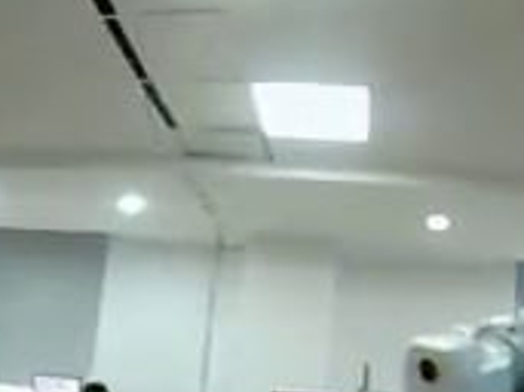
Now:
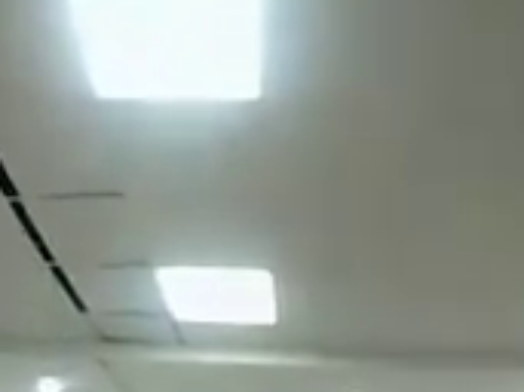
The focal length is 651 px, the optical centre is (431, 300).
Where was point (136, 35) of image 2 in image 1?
out of view
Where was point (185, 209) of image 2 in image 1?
[286, 25]
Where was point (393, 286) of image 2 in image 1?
[488, 110]
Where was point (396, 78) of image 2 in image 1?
out of view
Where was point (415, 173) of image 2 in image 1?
out of view
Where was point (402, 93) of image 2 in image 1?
out of view
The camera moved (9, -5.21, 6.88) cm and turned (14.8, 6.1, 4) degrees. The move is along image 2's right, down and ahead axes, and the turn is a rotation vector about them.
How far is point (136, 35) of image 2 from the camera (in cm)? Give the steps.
Match in image 1: out of view, so can't triangulate
Depth ≈ 170.2 cm
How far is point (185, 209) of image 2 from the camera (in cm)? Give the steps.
Match in image 1: (286, 25)
Lens distortion: too large to triangulate
Depth ≈ 264.5 cm
